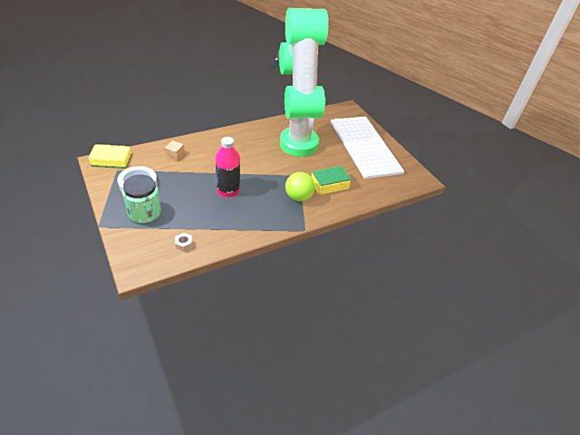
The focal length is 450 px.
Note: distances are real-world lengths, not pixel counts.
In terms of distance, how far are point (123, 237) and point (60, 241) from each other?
1062 mm

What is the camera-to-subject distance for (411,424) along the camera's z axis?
5.096ft

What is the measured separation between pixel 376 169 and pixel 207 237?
0.56 m

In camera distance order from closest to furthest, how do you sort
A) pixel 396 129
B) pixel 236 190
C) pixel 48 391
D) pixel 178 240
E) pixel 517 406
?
pixel 178 240, pixel 236 190, pixel 48 391, pixel 517 406, pixel 396 129

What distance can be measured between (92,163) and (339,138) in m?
0.76

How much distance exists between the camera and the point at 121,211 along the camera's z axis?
1165mm

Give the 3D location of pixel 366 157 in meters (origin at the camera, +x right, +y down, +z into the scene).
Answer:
(0.238, -0.187, 1.394)

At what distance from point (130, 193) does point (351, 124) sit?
78.1 cm

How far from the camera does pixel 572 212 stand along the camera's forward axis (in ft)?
7.95

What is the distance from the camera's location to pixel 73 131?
253.1cm

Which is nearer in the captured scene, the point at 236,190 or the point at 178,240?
the point at 178,240

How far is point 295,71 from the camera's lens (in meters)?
1.27

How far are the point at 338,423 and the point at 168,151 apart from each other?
1062 millimetres

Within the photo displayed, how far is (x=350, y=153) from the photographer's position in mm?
1419

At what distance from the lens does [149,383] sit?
1.57 meters

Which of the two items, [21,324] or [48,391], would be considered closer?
[48,391]

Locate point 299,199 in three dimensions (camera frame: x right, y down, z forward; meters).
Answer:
(0.026, -0.048, 1.221)

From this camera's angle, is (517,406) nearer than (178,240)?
No

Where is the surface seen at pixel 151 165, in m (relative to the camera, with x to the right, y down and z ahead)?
(-0.402, -0.152, 1.304)

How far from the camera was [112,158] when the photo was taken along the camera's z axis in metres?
1.26

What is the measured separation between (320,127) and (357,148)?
0.17 metres

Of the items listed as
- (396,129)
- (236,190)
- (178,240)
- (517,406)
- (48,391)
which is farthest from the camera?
(396,129)

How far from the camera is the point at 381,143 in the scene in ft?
4.77
